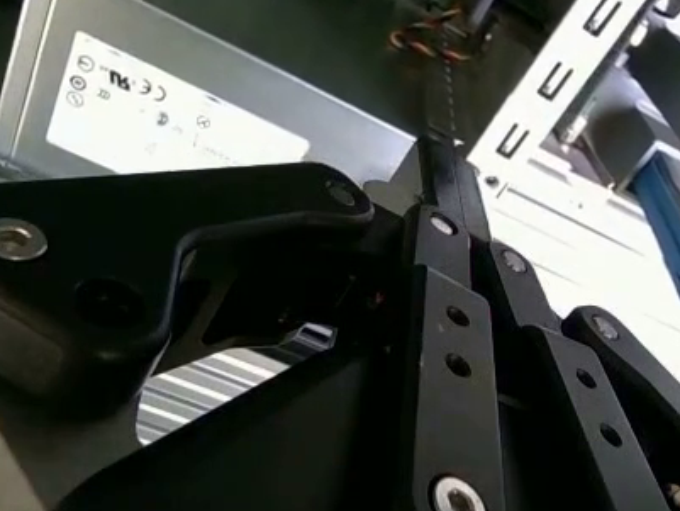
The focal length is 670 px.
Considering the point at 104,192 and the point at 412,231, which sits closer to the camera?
the point at 104,192

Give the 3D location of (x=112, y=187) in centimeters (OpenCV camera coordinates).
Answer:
(-2.9, -0.9, 8.8)

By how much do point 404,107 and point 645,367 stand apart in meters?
0.14

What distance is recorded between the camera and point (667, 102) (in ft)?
0.98

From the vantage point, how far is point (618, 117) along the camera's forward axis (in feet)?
1.17

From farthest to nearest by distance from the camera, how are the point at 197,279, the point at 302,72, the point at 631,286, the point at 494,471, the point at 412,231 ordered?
the point at 631,286 > the point at 302,72 > the point at 412,231 > the point at 197,279 > the point at 494,471

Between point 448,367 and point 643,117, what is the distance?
311 mm

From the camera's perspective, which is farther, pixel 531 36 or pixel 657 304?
pixel 657 304

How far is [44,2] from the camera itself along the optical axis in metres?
0.20

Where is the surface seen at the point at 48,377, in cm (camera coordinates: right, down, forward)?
(-2.8, 1.2, 6.9)

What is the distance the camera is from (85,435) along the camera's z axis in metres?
0.07

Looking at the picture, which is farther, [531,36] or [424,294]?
[531,36]

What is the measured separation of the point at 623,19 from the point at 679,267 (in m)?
0.15

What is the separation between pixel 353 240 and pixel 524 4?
120mm

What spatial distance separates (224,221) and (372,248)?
28 mm

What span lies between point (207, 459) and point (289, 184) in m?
0.05

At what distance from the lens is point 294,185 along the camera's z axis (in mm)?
105

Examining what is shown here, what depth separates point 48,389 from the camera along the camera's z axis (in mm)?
70

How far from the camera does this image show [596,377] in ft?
0.30

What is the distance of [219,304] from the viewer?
97 mm

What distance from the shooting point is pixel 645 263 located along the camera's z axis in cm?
42.2

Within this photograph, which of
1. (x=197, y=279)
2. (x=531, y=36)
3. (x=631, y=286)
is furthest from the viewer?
(x=631, y=286)

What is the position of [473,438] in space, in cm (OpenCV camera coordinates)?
(1.4, 1.9, 7.2)
